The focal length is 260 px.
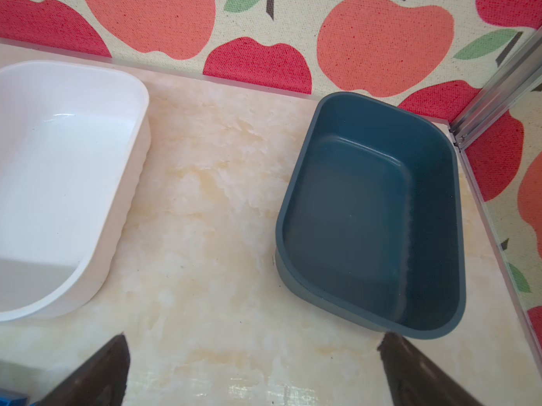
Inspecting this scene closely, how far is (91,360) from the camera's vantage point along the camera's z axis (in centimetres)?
7.4

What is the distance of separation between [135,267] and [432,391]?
0.800 ft

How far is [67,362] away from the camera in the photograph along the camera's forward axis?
203 millimetres

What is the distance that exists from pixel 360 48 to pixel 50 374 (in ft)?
1.639

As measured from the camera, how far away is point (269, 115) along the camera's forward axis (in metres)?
0.379

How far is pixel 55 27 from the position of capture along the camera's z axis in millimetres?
380

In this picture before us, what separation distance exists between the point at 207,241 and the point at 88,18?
0.375 metres

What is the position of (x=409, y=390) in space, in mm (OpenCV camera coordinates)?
(42, 54, 84)

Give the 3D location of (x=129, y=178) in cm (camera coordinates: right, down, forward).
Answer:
(-13.5, -2.2, 24.0)

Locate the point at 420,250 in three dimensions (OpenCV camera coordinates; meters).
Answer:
(0.159, 0.048, 0.292)

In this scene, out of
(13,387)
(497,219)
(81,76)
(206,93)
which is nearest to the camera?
(13,387)

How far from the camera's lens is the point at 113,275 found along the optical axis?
0.238 m

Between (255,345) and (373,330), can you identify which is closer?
(255,345)

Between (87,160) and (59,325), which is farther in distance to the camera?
(87,160)

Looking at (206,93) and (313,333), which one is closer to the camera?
(313,333)

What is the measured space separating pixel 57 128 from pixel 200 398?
32.0 centimetres

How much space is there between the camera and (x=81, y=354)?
0.207 meters

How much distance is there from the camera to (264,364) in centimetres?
23.0

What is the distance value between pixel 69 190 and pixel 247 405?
262 mm

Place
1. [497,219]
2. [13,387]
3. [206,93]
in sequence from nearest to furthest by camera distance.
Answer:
[13,387] < [206,93] < [497,219]

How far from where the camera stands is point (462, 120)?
0.469 m

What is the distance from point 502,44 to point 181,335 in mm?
535

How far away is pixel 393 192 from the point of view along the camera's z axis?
34.6cm
